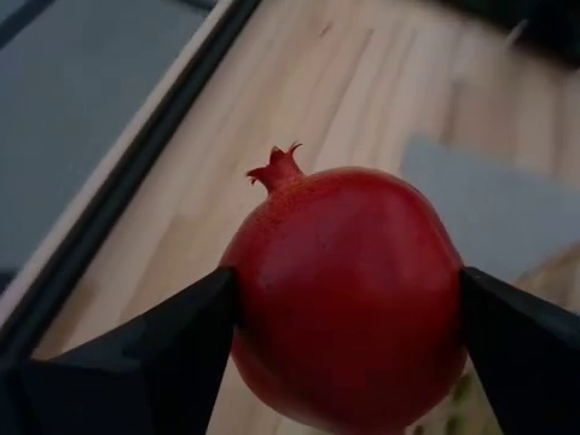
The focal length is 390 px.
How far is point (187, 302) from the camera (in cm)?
8.2
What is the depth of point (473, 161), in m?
0.42
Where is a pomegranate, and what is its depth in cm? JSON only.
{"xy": [342, 255], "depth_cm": 9.2}
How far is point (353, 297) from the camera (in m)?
0.09
